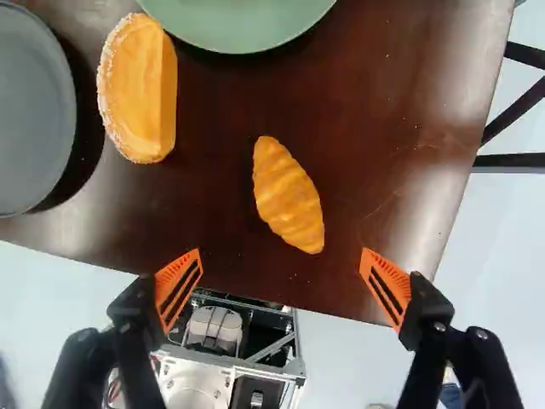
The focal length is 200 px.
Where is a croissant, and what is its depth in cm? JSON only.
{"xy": [284, 191], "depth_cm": 20.6}
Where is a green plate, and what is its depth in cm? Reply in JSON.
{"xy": [220, 25], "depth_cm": 21.7}
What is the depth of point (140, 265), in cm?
26.6
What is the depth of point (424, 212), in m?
0.249
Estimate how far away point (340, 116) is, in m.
0.236
